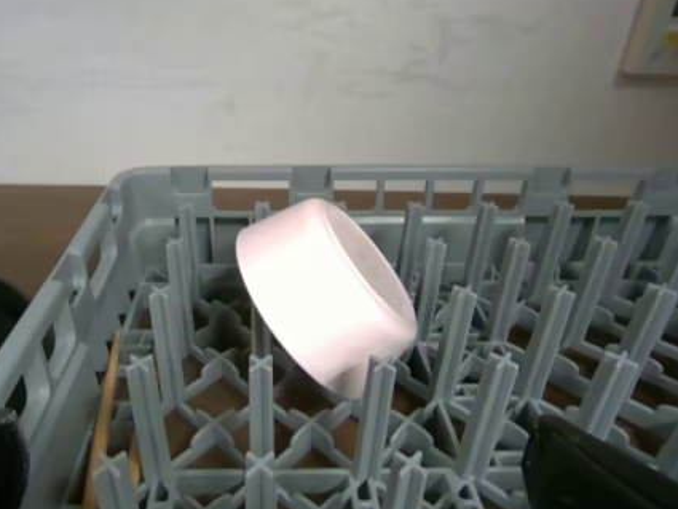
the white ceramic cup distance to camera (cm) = 26.0
